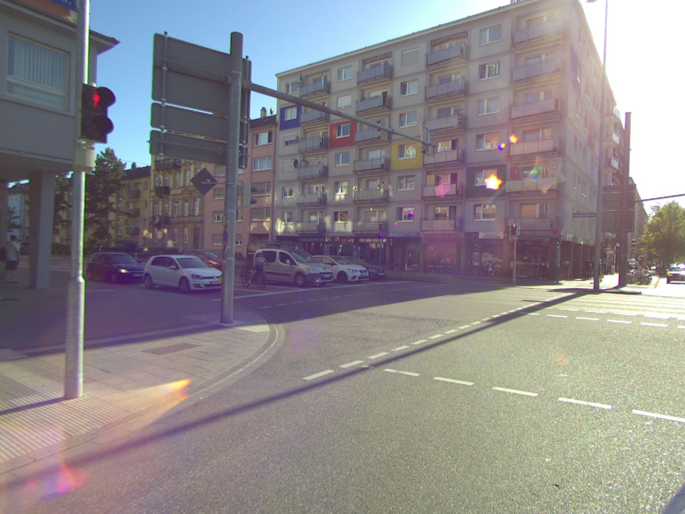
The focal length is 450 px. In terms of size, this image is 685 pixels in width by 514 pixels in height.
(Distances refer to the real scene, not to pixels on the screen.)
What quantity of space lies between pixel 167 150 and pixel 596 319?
1046cm

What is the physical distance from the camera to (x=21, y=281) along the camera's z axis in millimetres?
17614

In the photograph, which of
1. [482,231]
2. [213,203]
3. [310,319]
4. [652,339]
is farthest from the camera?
[213,203]

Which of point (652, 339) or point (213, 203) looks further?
point (213, 203)

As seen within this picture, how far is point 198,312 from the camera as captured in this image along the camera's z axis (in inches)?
440

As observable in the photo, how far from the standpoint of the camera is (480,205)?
122ft

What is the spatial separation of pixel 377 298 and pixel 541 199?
24.4 m

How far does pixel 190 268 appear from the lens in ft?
58.4

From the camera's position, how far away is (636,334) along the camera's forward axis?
8.72 m

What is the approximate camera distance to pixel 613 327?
9460 mm

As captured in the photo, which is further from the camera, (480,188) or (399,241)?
(399,241)

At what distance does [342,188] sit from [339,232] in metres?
4.46

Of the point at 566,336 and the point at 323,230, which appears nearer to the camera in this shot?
the point at 566,336

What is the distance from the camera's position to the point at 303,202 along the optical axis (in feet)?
156

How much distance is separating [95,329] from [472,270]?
115 ft

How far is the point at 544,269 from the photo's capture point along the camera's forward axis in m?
34.3

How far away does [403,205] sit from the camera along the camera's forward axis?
41198 millimetres

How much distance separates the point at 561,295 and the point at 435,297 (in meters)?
5.21

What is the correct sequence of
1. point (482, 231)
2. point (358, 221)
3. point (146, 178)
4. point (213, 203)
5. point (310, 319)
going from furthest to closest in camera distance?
point (146, 178) > point (213, 203) > point (358, 221) > point (482, 231) > point (310, 319)

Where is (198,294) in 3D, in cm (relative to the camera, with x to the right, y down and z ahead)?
(-541, 136, 1684)

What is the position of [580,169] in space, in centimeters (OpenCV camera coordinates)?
(1990, -707, 3732)

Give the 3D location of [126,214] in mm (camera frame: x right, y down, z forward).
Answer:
(-32008, -6062, 66535)

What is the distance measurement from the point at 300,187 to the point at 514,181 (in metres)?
22.8
